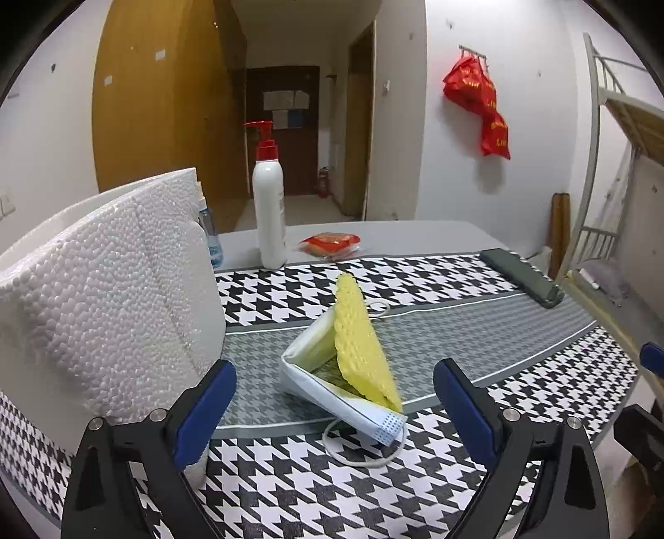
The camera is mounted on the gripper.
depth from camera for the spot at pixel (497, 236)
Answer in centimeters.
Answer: 151.2cm
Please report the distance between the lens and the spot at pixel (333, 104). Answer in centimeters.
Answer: 282.0cm
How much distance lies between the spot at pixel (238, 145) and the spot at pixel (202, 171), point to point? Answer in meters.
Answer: 1.557m
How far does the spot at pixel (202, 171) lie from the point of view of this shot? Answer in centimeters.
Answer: 145.5cm
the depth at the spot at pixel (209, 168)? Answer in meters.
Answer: 1.610m
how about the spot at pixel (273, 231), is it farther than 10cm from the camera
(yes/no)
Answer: yes
